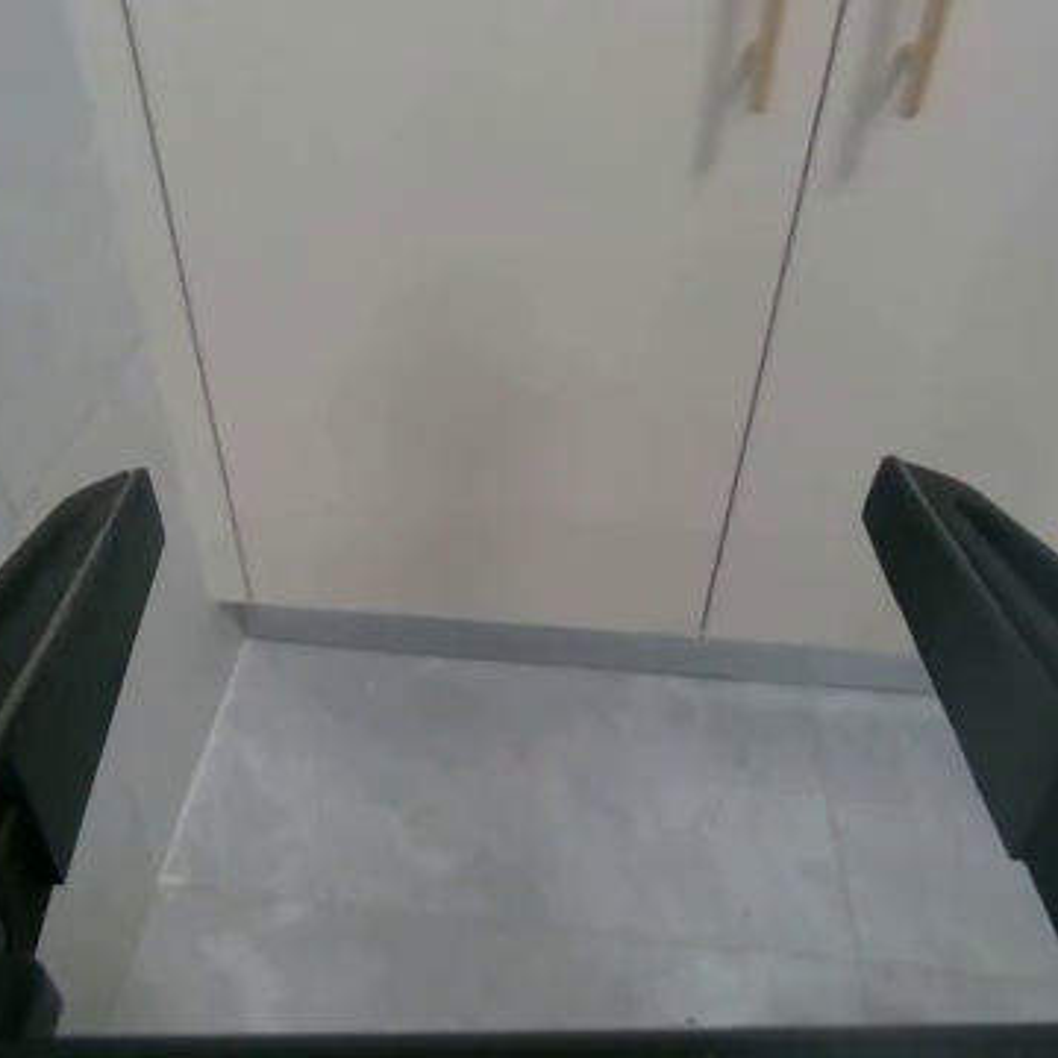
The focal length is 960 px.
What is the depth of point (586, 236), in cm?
60.4
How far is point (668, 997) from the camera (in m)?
0.717
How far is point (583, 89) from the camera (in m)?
0.544
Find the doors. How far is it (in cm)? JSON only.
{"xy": [480, 295], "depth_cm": 63.7}
